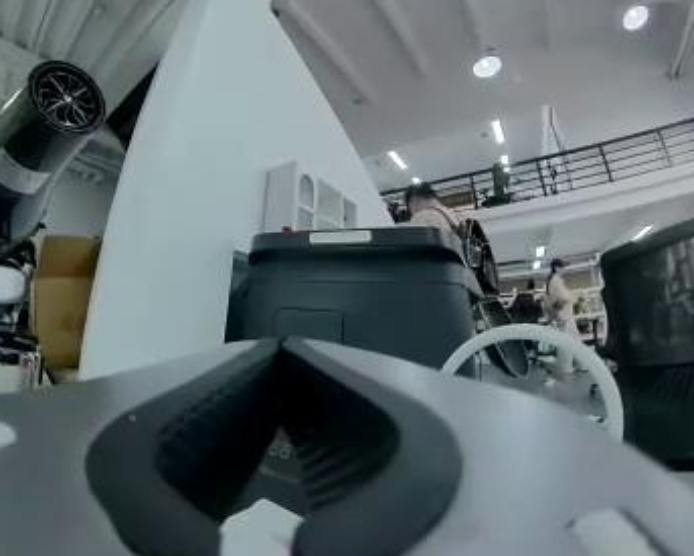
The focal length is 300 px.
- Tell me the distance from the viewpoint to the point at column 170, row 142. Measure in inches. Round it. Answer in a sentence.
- In camera coordinates, the point at column 170, row 142 has a depth of 21 inches.
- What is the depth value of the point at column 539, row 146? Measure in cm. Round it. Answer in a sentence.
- The point at column 539, row 146 lies at roughly 725 centimeters from the camera.
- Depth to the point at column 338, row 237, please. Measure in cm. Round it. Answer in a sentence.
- The distance between the lens and the point at column 338, row 237 is 62 centimeters.
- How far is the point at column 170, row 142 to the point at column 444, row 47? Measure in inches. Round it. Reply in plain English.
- Straight-line distance, the point at column 170, row 142 to the point at column 444, row 47: 274 inches.
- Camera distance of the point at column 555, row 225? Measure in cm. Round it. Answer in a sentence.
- The distance between the lens and the point at column 555, row 225 is 574 centimeters.
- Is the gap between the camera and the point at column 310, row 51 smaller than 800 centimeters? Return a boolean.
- True
